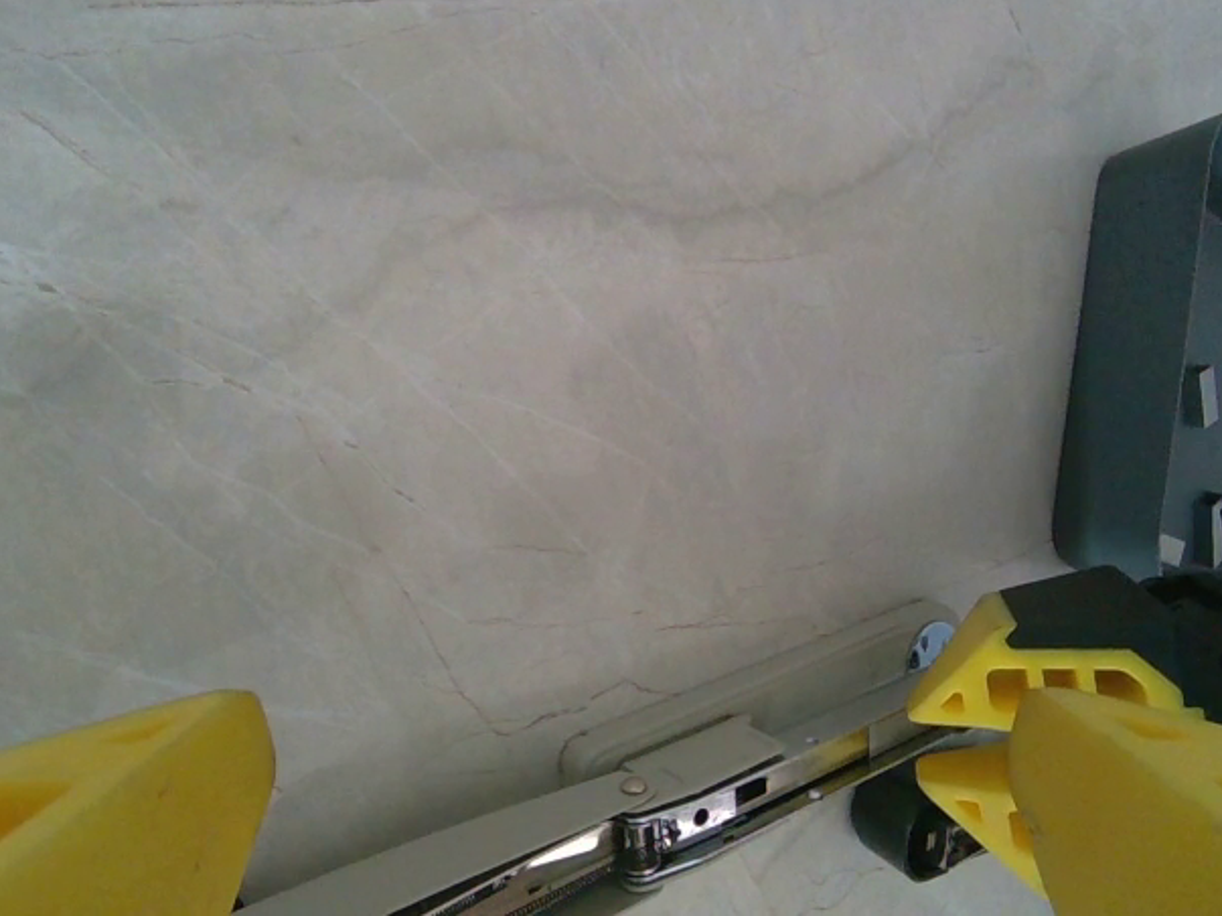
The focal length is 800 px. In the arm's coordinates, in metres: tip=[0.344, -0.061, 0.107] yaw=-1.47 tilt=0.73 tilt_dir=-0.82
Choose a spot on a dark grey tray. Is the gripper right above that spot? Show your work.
Dark grey tray: at (1192, 227)
Where the gripper would land: (390, 590)
Offset right in the picture ≈ 0.272 m
Offset up in the picture ≈ 0.098 m
Picture right, in the arm's axes = (cos(yaw), sin(yaw)) = (cos(-1.47), sin(-1.47)) = (0.101, -0.995)
Picture up, in the arm's axes = (-sin(yaw), cos(yaw)) = (0.995, 0.101)
Move = offset right · picture right + offset up · picture up = 0.272 · (0.101, -0.995) + 0.098 · (0.995, 0.101) = (0.125, -0.261) m
Goal = tip + move = (0.344, -0.061) + (0.125, -0.261) = (0.469, -0.322) m
Distance to move = √(0.125² + (-0.261)²) = 0.289 m
Lined up (within 0.02 m)? 0.289 ≥ 0.02, so no
